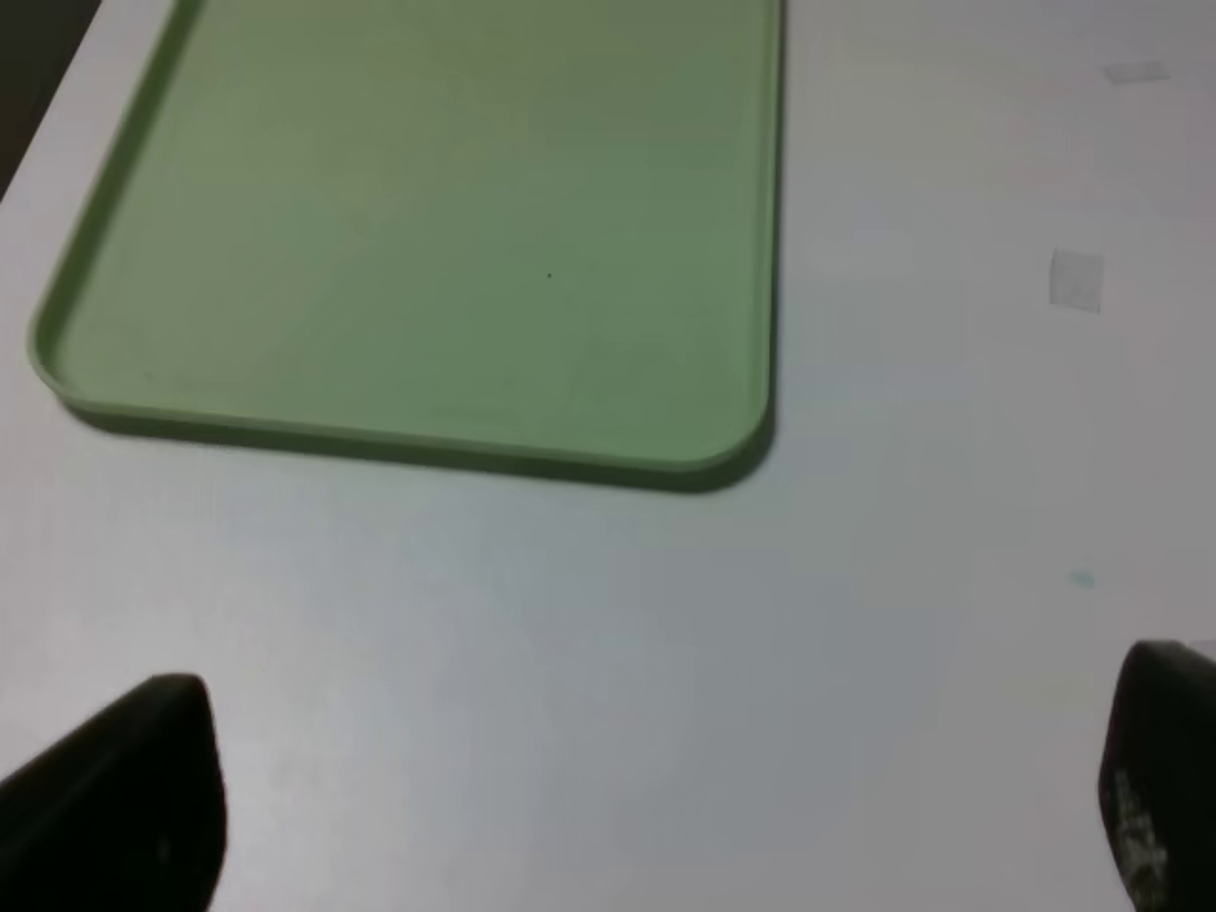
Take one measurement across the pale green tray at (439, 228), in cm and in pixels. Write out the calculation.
Physical size ≈ 26.6 cm
Opposite edges: (80, 223), (775, 246)
Size in the image = sqrt((775 - 80)^2 + (246 - 223)^2) = 695 px
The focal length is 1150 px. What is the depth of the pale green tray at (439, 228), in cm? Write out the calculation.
Distance from the camera = focal length * physical size / size in the image = 1150 * 26.6 / 695 = 44.0 cm
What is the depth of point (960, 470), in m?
0.410
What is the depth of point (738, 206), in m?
0.466
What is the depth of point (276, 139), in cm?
47.3
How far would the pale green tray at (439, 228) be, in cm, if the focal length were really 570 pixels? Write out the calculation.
Distance from the camera = focal length * physical size / size in the image = 570 * 26.6 / 695 = 21.8 cm
